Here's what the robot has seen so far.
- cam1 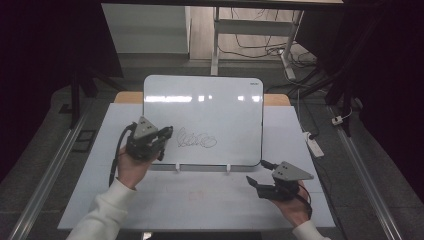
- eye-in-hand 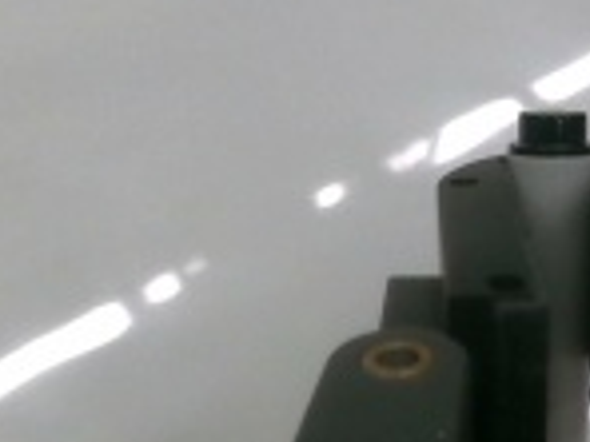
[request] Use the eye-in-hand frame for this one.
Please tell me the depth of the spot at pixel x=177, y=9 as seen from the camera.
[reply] 0.210 metres
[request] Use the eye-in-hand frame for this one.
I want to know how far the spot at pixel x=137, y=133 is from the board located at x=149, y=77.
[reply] 0.013 metres
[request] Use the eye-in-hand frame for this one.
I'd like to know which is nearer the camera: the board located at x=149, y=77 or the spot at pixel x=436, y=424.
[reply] The spot at pixel x=436, y=424
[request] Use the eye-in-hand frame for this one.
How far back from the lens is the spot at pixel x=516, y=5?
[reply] 0.220 metres
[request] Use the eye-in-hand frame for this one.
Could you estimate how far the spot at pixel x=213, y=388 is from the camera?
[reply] 0.194 metres
